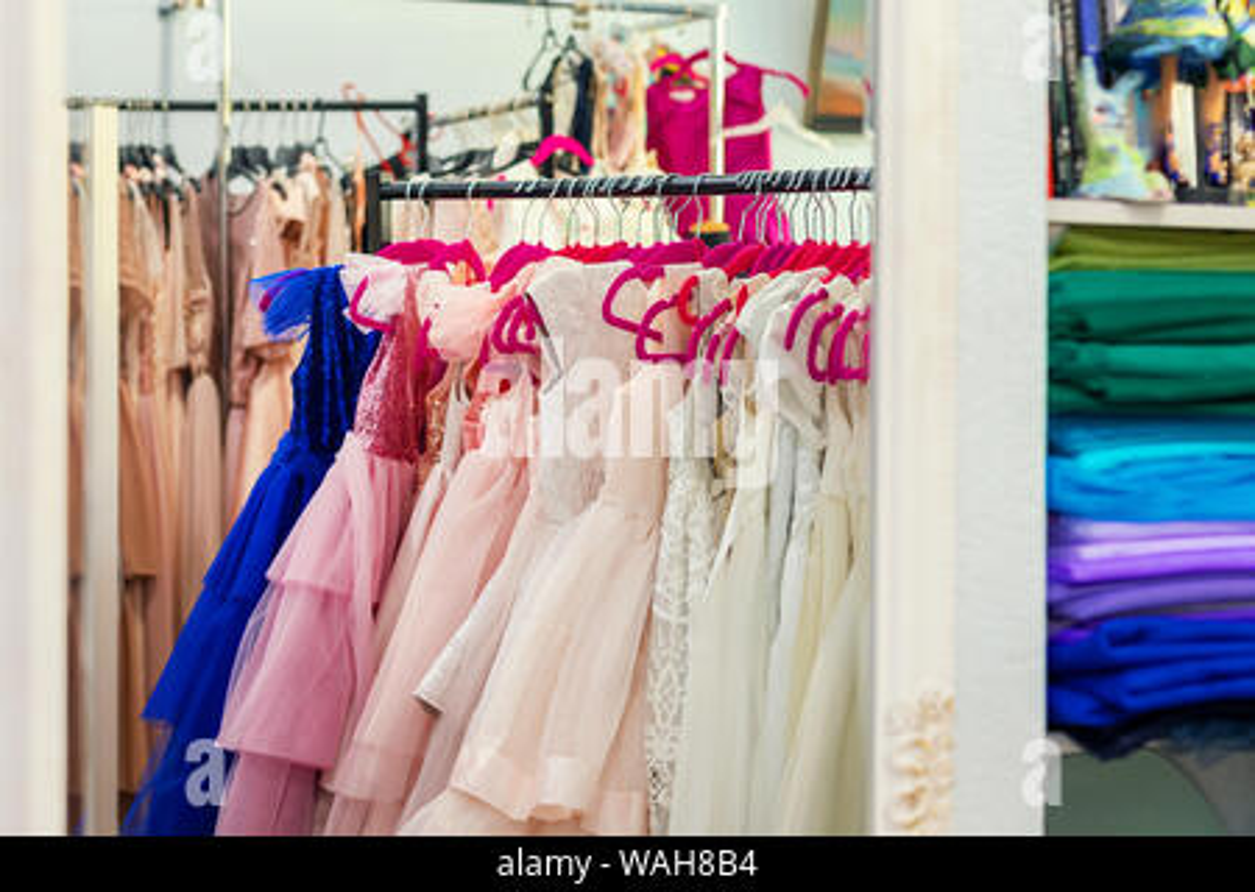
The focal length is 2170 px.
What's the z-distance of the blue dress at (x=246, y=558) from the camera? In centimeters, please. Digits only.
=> 355.5
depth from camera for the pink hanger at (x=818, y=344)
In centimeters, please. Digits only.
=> 331.0
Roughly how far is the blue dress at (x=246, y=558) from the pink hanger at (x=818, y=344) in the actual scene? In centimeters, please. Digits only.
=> 100.6
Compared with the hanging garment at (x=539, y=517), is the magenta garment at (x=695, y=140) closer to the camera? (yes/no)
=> No
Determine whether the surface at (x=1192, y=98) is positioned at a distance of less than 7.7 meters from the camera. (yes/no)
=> Yes
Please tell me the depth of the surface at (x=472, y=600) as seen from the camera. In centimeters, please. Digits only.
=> 358.8
